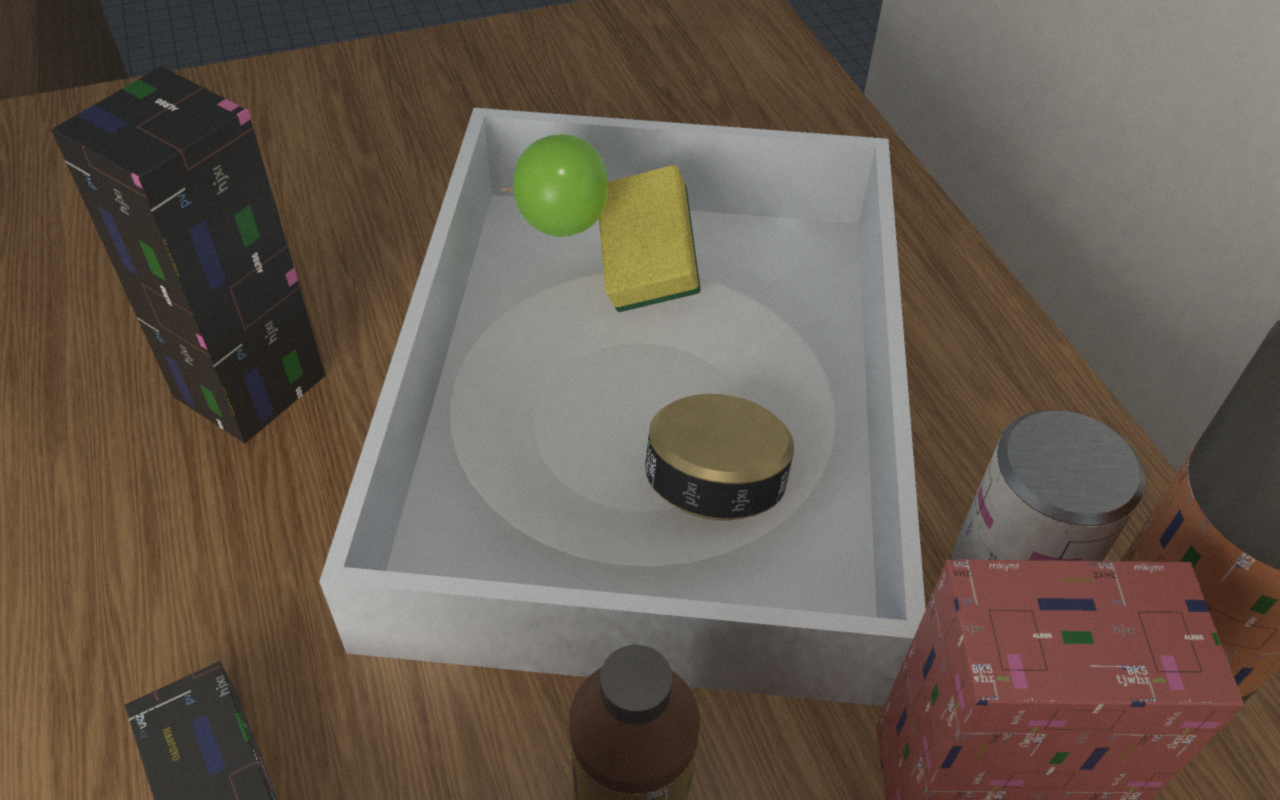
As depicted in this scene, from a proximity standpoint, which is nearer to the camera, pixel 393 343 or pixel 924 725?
pixel 924 725

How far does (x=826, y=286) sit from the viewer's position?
2.638ft

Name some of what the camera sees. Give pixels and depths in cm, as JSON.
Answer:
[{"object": "box", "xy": [1055, 683], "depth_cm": 42.9}]

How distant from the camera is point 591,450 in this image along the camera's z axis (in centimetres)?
69.8

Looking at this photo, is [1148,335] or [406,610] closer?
[406,610]

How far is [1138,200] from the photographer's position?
2.953ft

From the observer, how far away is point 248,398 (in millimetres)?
687

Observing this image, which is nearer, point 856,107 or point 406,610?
point 406,610

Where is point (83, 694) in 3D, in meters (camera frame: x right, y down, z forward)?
(-0.296, 0.156, 0.594)

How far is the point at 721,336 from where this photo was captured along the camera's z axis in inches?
29.73

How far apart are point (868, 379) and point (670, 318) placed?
139 millimetres

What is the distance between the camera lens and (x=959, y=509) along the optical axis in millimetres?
684

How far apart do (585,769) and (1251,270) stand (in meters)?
0.619

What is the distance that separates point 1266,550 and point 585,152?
45.6 cm

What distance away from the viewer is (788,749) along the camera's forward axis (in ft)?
1.911

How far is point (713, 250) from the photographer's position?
0.827 meters

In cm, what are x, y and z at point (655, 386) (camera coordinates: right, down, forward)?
(1.0, -0.9, 73.4)

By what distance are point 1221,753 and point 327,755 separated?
0.465 metres
